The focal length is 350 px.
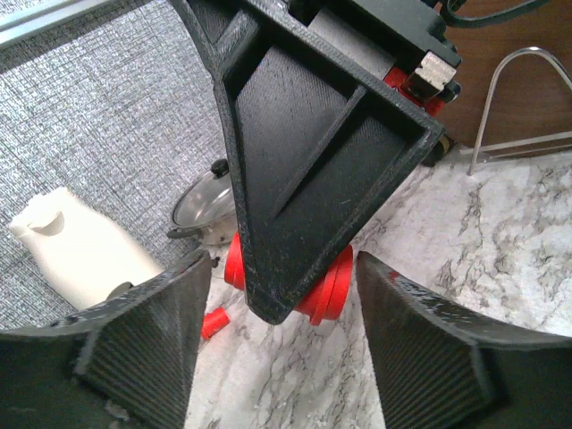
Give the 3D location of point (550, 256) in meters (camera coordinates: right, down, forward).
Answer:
(0.260, 0.039, 0.339)

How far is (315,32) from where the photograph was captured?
9.5 centimetres

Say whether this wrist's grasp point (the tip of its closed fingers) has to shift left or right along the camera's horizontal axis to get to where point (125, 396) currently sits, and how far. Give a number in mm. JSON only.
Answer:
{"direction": "left", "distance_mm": 28}

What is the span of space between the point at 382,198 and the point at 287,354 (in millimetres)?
338

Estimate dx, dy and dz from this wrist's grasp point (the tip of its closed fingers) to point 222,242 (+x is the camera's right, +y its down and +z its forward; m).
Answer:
(-0.112, 0.032, 0.503)

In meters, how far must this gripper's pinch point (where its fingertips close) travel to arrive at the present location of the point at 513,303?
0.283

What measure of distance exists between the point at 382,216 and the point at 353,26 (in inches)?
16.99

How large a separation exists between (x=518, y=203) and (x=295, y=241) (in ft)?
1.325

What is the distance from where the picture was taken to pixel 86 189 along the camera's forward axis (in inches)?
25.19

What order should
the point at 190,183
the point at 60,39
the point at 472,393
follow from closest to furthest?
the point at 472,393, the point at 60,39, the point at 190,183

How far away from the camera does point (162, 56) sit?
725mm

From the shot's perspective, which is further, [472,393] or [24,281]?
[24,281]

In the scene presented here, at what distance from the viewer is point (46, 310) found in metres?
0.598

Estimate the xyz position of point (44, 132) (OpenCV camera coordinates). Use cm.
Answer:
(-40.9, -14.1, 58.6)

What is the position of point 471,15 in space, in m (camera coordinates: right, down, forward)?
(0.204, -0.221, 0.381)

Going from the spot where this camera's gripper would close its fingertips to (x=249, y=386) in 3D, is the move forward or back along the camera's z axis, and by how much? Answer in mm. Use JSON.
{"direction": "forward", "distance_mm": 239}

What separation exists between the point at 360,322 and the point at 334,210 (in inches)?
12.14

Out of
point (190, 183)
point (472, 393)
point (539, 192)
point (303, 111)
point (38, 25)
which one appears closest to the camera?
point (472, 393)

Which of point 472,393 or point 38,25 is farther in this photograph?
point 38,25

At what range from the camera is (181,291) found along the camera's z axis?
0.359 ft

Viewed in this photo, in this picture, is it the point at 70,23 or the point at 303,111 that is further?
the point at 70,23

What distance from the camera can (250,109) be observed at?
0.353 ft

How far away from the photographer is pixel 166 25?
2.381 ft

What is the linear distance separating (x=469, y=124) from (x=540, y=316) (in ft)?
0.864

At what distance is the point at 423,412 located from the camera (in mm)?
76

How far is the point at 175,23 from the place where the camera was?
2.427 feet

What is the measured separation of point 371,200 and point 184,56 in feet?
2.566
